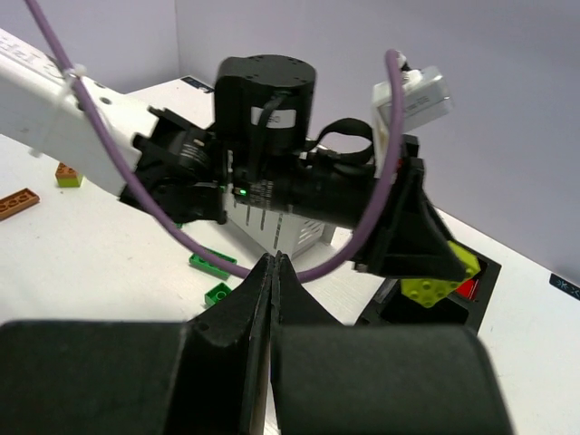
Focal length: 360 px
the surface at (128, 312) ↔ the surface at (194, 57) distance (centimetres)	75
distance from camera to the surface at (176, 186) (centimetres)	27
the surface at (564, 197) depth (from camera) (centimetres)	57
extra camera distance the surface at (194, 57) compared to the surface at (128, 312) (centimetres)	49
depth at the surface at (76, 145) (centimetres)	25
deeper of the surface at (281, 140) and the surface at (453, 226)	surface at (453, 226)
Distance (the surface at (564, 197), the surface at (453, 226)) (centimetres)	18
